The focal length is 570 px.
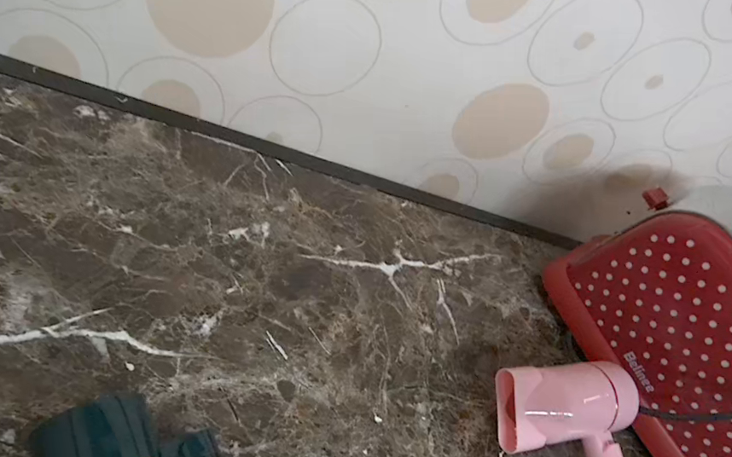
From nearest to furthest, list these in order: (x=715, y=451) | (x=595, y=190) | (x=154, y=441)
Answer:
(x=154, y=441) → (x=715, y=451) → (x=595, y=190)

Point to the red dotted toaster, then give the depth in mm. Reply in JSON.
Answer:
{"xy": [687, 329], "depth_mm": 602}

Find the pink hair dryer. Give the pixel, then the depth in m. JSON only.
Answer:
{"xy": [567, 402], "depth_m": 0.537}

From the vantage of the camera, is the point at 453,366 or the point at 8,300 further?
the point at 453,366

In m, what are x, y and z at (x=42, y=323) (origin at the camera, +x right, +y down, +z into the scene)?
(-0.217, 0.060, 0.359)

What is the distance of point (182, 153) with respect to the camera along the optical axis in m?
0.50

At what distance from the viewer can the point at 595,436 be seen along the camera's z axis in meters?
0.57

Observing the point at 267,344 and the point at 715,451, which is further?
the point at 715,451

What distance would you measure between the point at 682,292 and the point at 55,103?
605 millimetres

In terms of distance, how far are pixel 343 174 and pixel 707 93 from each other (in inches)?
15.84

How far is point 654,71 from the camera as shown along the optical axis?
2.076 feet

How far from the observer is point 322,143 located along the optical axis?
24.88 inches

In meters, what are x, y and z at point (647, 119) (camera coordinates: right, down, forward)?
(0.313, -0.113, 0.693)

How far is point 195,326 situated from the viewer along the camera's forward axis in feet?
1.39

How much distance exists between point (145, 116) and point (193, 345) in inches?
8.30

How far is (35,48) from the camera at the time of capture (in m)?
0.47

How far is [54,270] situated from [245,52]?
0.25 metres

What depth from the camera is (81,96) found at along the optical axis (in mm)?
474

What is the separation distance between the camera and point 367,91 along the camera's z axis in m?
0.59
